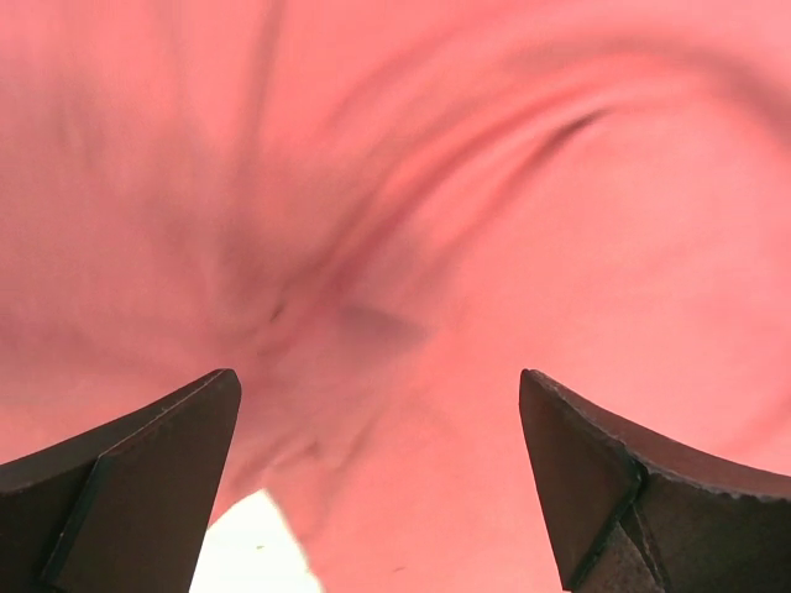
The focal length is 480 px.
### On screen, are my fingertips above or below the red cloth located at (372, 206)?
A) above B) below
B

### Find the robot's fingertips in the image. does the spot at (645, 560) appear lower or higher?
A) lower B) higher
A

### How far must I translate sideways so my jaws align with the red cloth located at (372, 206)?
Left 4 mm

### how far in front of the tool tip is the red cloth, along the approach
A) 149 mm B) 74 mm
B

